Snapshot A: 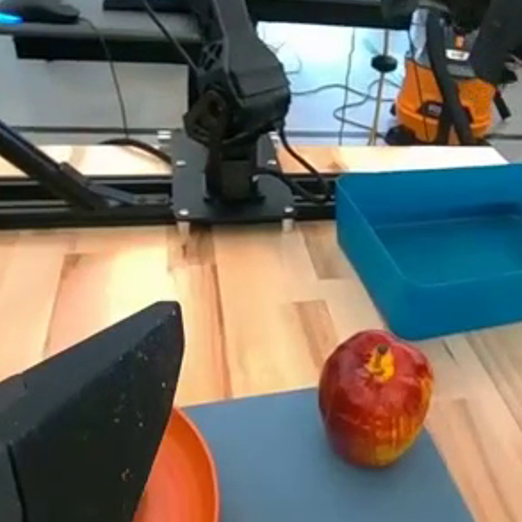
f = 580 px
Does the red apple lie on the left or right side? Right
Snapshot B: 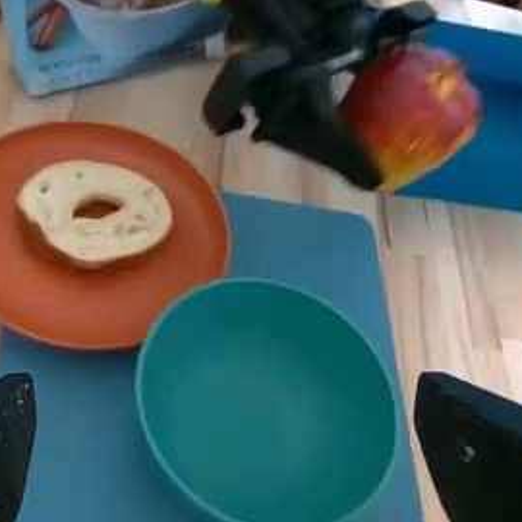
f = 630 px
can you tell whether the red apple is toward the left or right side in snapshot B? Right
